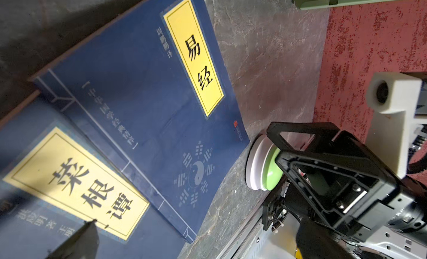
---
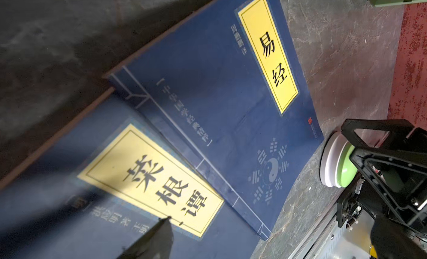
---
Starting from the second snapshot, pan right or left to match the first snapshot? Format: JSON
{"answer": "right"}

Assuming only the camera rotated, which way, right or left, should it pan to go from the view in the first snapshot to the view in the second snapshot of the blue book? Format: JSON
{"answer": "left"}

